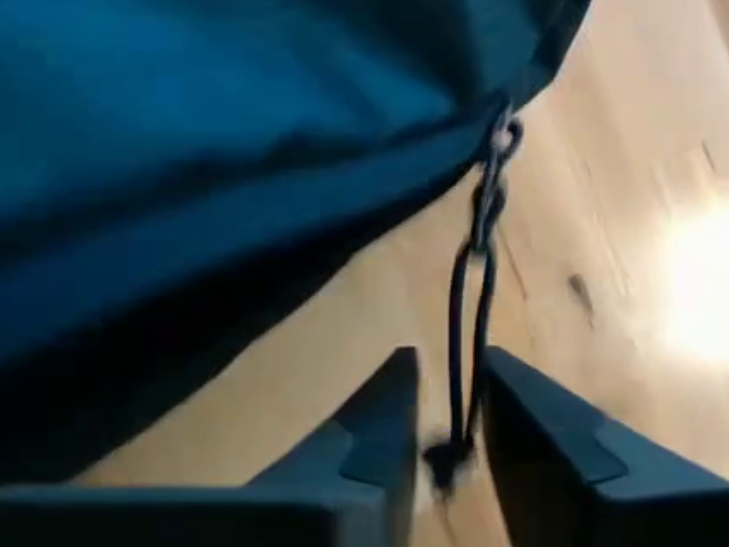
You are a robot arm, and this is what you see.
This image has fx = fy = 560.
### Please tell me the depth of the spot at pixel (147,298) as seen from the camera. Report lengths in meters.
0.134 meters from the camera.

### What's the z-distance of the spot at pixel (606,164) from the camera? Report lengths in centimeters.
Maybe 22.4 centimeters.

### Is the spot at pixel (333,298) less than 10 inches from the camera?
Yes

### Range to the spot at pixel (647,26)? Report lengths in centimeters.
Its depth is about 24.4 centimeters.

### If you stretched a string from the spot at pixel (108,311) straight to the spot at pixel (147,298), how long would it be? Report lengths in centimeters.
I'd say 0.9 centimeters.

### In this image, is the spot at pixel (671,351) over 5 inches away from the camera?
Yes

